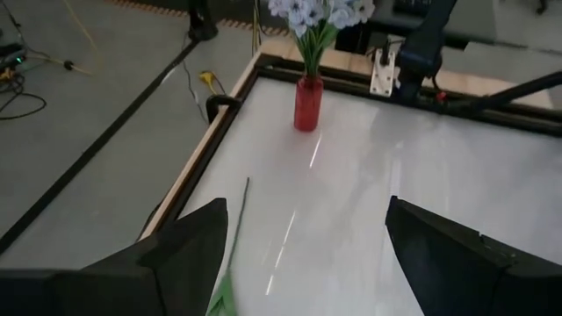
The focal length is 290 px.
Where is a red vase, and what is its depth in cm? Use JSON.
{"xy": [309, 84], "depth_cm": 53.2}
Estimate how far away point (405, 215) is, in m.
0.093
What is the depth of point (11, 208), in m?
1.393
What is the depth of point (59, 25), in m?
2.397
